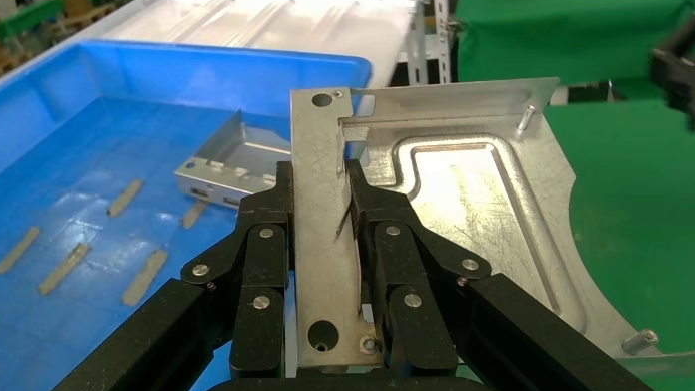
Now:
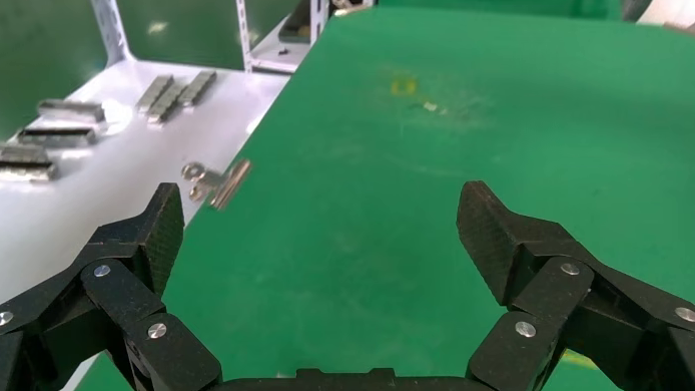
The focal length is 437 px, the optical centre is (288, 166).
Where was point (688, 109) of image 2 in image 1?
out of view
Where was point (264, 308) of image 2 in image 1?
out of view
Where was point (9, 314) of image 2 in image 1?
on the gripper
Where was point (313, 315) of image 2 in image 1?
out of view
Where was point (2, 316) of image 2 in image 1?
on the gripper
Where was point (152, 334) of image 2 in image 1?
on the gripper
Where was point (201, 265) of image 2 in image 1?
out of view
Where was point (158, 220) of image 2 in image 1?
on the gripper
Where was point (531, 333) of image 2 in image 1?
on the gripper
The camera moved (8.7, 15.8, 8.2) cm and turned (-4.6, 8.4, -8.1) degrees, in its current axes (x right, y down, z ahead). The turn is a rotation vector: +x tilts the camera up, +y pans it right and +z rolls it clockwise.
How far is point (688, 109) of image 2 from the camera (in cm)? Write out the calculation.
Same point in image 1: out of view, so can't triangulate
Depth ~ 51.1 cm
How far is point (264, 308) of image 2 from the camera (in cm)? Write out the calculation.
Same point in image 1: out of view, so can't triangulate
Depth ~ 33.7 cm
